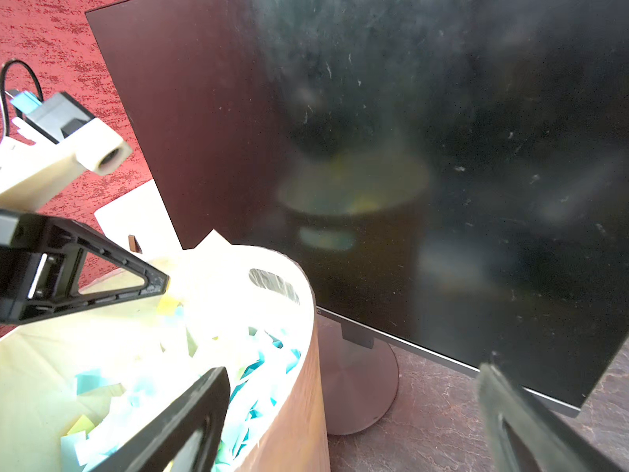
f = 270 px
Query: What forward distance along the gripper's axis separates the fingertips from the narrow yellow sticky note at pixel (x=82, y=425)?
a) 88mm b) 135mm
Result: a)
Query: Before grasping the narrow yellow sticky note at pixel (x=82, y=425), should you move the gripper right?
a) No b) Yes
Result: a)
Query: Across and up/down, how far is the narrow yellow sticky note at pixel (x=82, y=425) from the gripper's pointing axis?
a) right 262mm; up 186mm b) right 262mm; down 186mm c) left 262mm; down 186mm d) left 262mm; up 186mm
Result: c)
